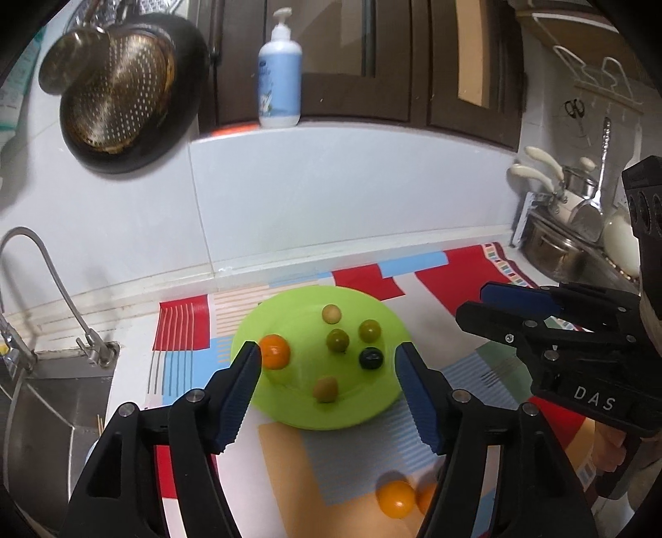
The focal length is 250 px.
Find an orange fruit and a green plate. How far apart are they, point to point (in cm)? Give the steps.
Orange fruit: at (275, 352), depth ~ 26.9 cm
Green plate: at (372, 410), depth ~ 22.7 cm
Offset across the image ~ 11.4 cm
Depth offset = 26.9 - 22.7 = 4.2 cm
Total distance = sqrt(offset across the image**2 + depth offset**2) = sqrt(11.4**2 + 4.2**2) = 12.1 cm
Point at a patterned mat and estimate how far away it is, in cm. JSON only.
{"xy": [455, 281], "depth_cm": 42.8}
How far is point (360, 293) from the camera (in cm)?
37.0
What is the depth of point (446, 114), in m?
0.391
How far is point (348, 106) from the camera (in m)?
0.347
